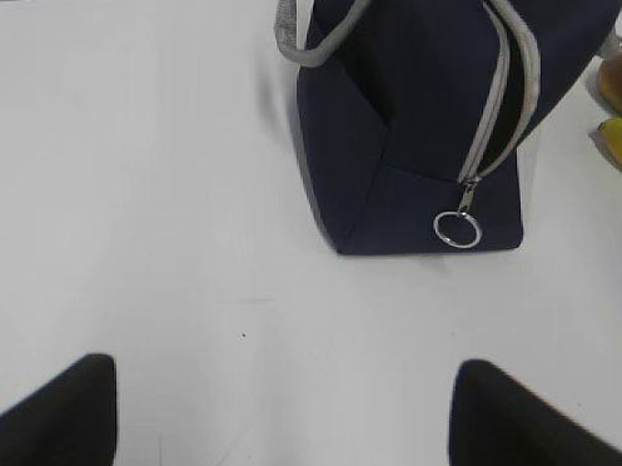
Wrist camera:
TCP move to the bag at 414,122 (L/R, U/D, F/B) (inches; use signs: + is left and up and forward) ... (-3.0, 0.6, 10.1)
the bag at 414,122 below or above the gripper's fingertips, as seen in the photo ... above
